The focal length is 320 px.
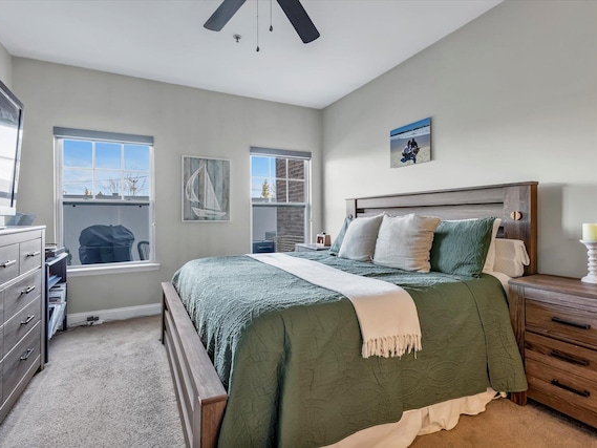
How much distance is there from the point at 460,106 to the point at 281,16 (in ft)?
5.46

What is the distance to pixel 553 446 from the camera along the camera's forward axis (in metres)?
1.58

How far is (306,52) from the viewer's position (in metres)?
3.11

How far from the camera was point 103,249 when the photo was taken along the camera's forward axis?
3.58 m

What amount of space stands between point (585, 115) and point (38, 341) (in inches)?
155

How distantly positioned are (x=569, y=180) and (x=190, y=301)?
258cm

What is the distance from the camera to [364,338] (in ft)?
4.73

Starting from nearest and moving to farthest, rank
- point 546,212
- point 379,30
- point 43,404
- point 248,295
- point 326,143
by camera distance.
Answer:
point 248,295 → point 43,404 → point 546,212 → point 379,30 → point 326,143

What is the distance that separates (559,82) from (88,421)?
3546mm

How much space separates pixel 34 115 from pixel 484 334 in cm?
424

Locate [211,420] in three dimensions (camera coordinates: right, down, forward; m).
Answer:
(-0.32, 0.71, 1.16)

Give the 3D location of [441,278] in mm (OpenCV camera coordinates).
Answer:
(868, 333, 1985)

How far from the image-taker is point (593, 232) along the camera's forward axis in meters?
1.85

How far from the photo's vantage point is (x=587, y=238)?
1.87m

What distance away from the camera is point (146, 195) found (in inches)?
145

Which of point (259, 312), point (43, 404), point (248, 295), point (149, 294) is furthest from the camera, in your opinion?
point (149, 294)

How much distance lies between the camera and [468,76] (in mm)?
2720

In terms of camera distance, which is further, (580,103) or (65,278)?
(65,278)

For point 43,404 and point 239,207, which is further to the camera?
point 239,207

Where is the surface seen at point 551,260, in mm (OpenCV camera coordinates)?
(1703, 248, 2213)

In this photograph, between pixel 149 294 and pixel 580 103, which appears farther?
pixel 149 294

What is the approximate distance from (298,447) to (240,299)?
0.64 metres

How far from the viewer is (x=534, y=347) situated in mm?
1885
